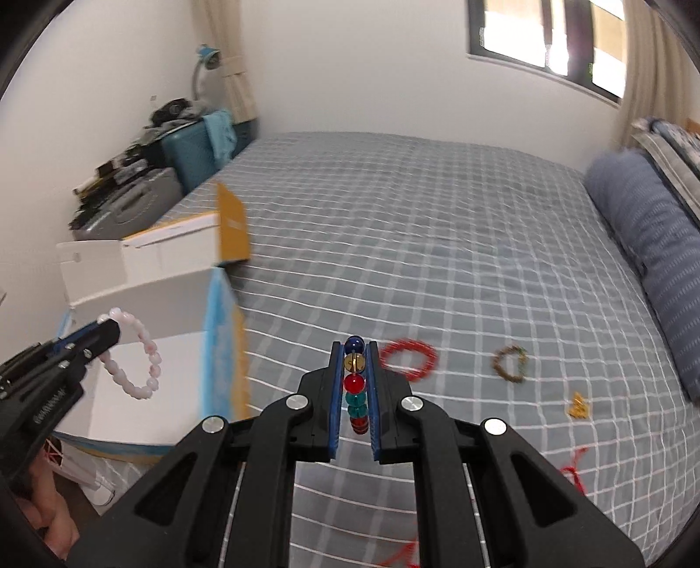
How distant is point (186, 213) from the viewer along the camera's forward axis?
72.7cm

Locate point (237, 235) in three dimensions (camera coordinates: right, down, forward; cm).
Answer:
(-20.8, -8.6, 43.3)

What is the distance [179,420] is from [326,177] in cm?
77.0

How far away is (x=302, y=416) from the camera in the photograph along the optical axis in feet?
0.229

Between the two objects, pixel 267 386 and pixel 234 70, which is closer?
pixel 267 386

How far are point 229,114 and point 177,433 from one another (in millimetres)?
1205

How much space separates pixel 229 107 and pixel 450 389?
129.1 centimetres

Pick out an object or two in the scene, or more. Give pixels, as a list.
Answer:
- red bead bracelet (409,358)
- multicoloured bead bracelet (355,385)
- brown bead bracelet (511,363)
- blue striped pillow (648,245)

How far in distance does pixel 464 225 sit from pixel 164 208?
98.6 cm

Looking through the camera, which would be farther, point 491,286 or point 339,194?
point 339,194

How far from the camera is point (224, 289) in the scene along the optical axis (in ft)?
1.052

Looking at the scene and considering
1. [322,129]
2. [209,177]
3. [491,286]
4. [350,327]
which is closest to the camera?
[350,327]

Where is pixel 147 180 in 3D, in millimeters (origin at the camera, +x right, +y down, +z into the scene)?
(-748, -373, 690)

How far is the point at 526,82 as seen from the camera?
0.647m

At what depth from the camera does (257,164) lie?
93.3 centimetres

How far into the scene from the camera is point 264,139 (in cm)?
106.5

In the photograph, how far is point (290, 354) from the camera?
0.351 m

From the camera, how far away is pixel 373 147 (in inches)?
35.69
